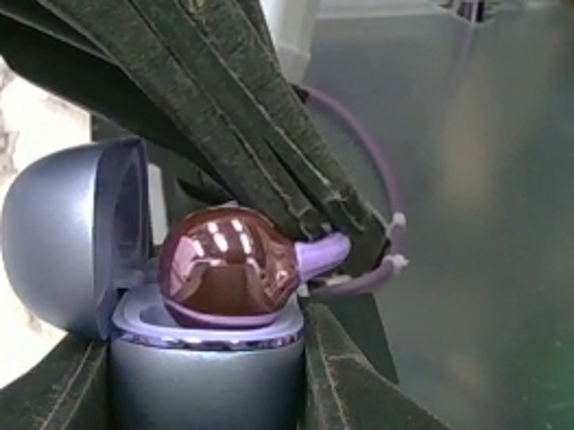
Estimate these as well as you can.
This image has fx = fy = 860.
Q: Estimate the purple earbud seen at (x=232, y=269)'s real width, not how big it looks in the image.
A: 1.6 cm.
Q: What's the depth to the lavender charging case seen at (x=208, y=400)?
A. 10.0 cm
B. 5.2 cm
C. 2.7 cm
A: A
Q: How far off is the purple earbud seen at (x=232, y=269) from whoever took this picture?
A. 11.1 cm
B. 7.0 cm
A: A
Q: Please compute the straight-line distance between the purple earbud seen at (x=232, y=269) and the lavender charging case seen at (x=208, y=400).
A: 1.9 cm.
